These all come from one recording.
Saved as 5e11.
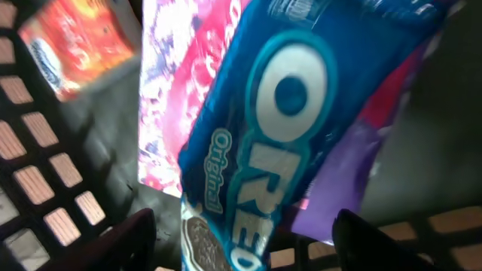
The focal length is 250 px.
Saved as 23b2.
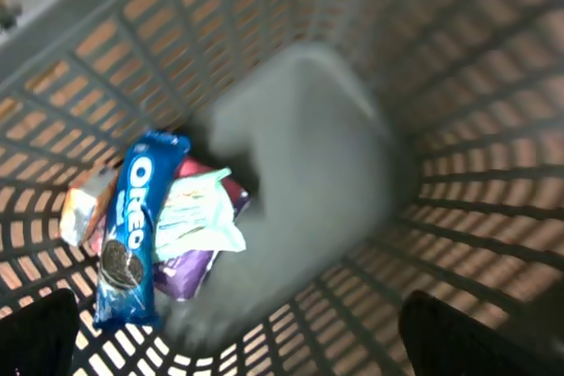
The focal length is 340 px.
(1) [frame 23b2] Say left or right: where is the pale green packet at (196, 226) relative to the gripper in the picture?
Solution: left
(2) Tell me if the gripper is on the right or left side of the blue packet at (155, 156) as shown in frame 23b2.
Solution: right
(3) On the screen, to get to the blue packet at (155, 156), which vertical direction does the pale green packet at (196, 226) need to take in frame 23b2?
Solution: up
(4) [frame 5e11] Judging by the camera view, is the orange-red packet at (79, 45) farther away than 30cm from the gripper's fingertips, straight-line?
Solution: no
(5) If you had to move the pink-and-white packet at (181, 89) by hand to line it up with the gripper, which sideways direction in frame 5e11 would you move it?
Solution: right
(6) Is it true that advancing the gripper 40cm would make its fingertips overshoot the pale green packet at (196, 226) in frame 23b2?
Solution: yes
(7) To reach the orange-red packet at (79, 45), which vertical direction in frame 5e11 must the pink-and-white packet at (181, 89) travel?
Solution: up
